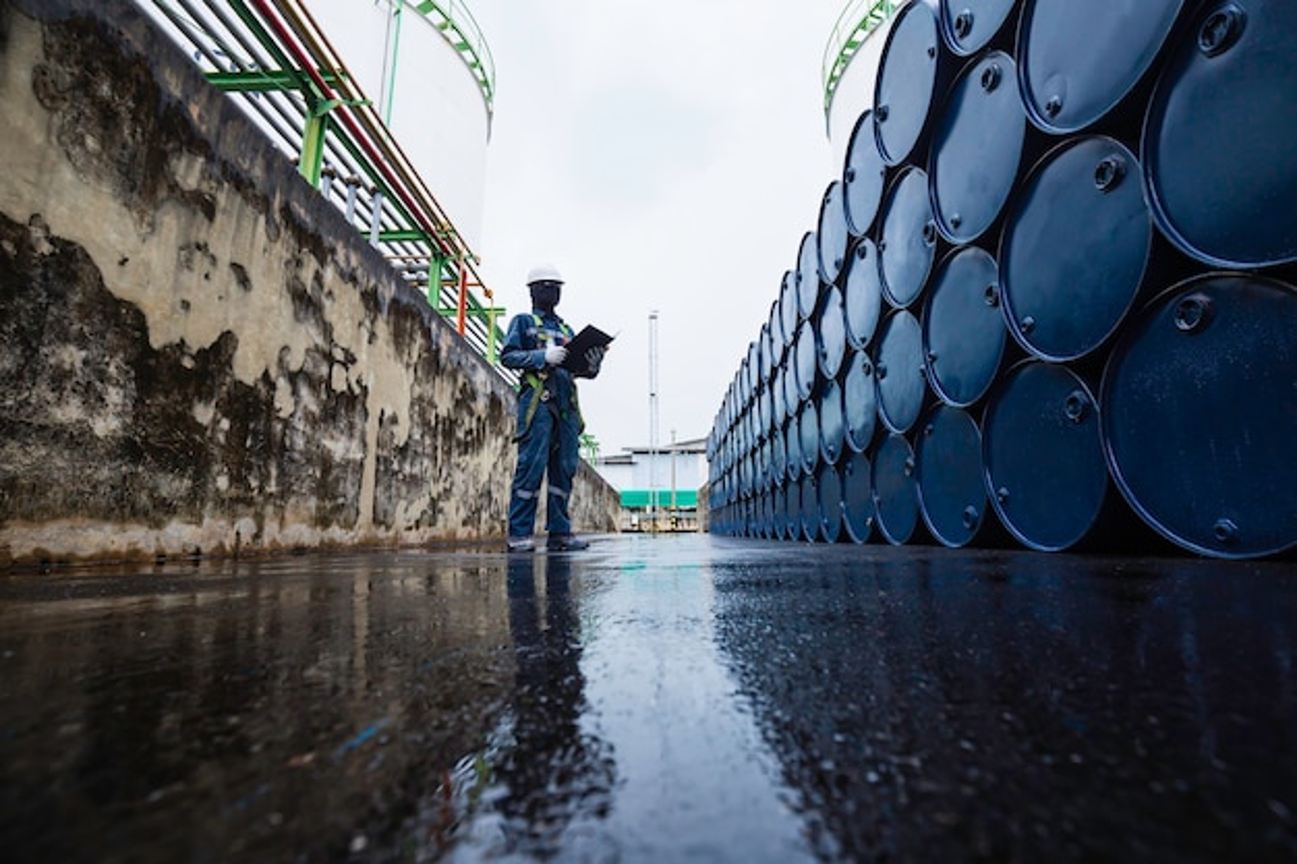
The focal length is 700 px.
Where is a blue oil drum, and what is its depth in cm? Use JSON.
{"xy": [1076, 249], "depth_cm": 198.9}
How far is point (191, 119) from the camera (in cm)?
213.5
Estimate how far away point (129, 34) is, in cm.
193.7
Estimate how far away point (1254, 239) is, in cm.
157.4
